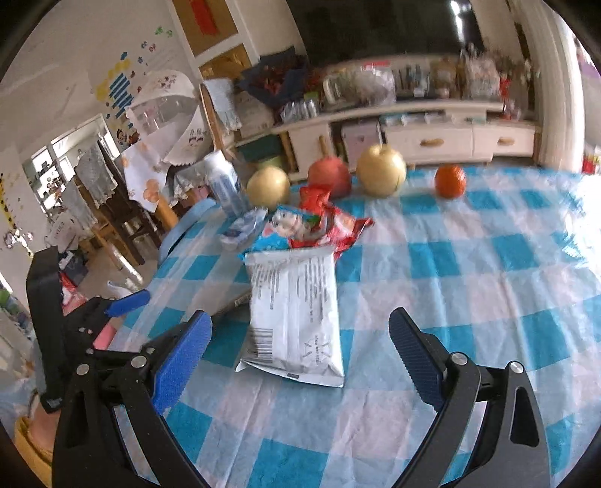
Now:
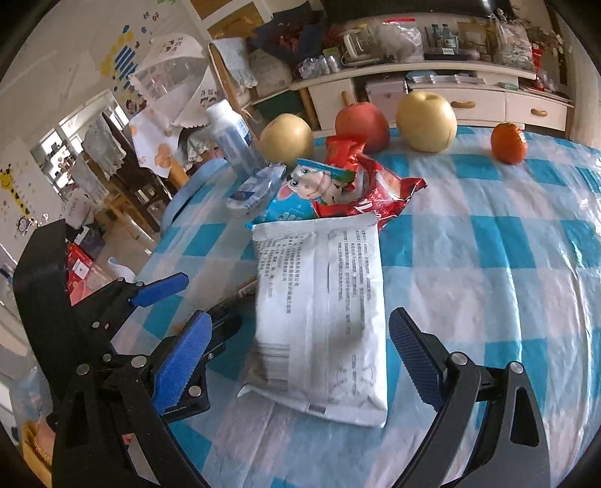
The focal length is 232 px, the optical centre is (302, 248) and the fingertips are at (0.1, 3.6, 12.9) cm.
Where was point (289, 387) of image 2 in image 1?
[273, 358]
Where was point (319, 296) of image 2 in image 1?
[292, 299]
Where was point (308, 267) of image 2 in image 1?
[285, 281]
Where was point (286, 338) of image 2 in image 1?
[271, 325]
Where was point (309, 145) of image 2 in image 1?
[286, 193]
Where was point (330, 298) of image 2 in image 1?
[299, 300]
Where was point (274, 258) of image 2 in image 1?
[261, 275]
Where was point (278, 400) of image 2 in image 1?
[265, 370]
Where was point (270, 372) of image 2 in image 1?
[260, 348]
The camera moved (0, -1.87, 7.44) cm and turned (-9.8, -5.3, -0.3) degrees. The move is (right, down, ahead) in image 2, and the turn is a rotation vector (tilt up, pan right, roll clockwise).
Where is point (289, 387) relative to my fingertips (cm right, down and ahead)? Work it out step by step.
In image 1: (273, 358)
Lens distortion: large, but it mostly cancels out here
Without the rotation = (273, 358) rotated by (9.8, 5.3, 0.3) degrees = (295, 312)
Parallax in y = 312 - 387 = -75 px
Pixels from centre = 312 - 248 = 64 px
Depth = (focal length * move down - pixels from centre * move ahead) / parallax = (232 * (-1.87) - 64 * 7.44) / (-75) = (-433.84 - 476.16) / (-75) = -910 / (-75) = 12.1 cm
Right of the camera ~ -0.7 cm
Down from the camera ~ 8.3 cm
From the fingertips = (right, down, depth) - fingertips = (-0.7, 8.3, 12.1) - (0.1, 3.6, 12.9) = (-0.8, 4.7, -0.8) cm
Would the fingertips close on that exact spot? no
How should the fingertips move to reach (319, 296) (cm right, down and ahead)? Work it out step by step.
In image 1: (292, 299)
Lens distortion: small
Without the rotation = (292, 299) rotated by (9.8, 5.3, 0.3) degrees = (313, 259)
Parallax in y = 259 - 296 = -37 px
Pixels from centre = 259 - 248 = 11 px
Depth = (focal length * move down - pixels from centre * move ahead) / parallax = (232 * (-1.87) - 11 * 7.44) / (-37) = (-433.84 - 81.84) / (-37) = -515.68 / (-37) = 13.9 cm
Right of the camera = (x - centre x) * depth / focal length = (319 - 302) * 13.9 / 232 = 1.0 cm
Down from the camera = (y - centre y) * depth / focal length = (296 - 248) * 13.9 / 232 = 2.9 cm
From the fingertips = (right, down, depth) - fingertips = (1.0, 2.9, 13.9) - (0.1, 3.6, 12.9) = (0.9, -0.7, 1.0) cm
Would the fingertips close on that exact spot? maybe
